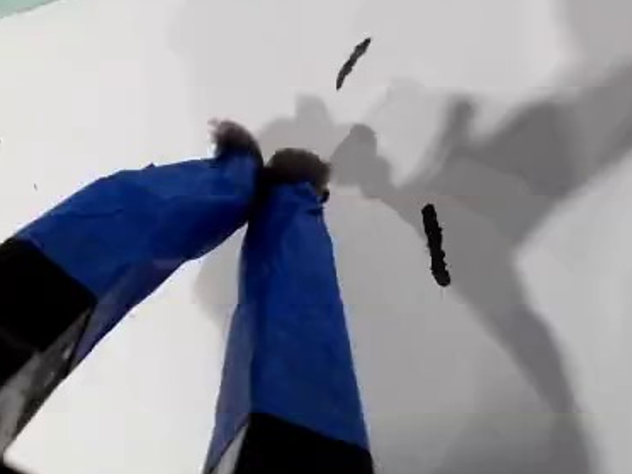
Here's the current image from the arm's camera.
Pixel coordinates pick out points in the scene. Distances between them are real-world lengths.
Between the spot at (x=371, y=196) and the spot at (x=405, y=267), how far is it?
0.6 in

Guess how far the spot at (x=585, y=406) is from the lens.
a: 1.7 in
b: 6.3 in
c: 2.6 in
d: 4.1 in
b

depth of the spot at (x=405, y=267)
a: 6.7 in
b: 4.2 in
a

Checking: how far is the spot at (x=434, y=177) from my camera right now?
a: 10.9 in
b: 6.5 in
b

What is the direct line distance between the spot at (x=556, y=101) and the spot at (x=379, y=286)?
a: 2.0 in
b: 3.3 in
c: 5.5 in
a

